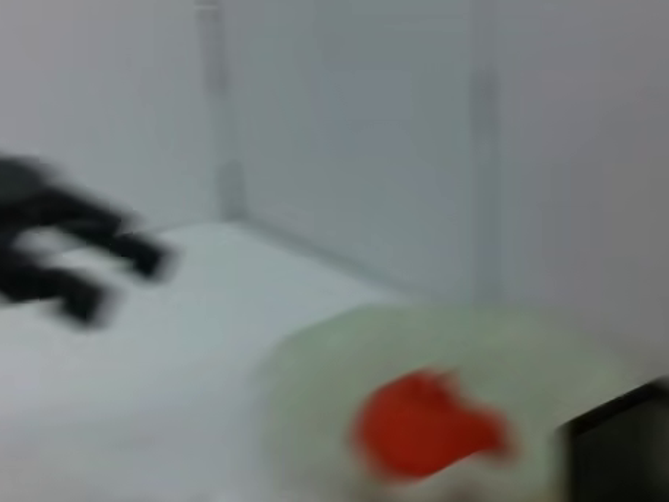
The spot at pixel (287, 476) appears at a camera distance of 52.1 centimeters.
Along the camera's viewing axis, the spot at pixel (86, 461) is 53.9 centimeters out.
In the comparison between the spot at pixel (181, 186) and the spot at pixel (590, 264), the closer to the camera is the spot at pixel (590, 264).
For the spot at pixel (506, 171) versus the spot at pixel (51, 51), closer to the camera is the spot at pixel (506, 171).
Relative to the camera, the spot at pixel (56, 364) sits at a depth of 66.3 centimeters.
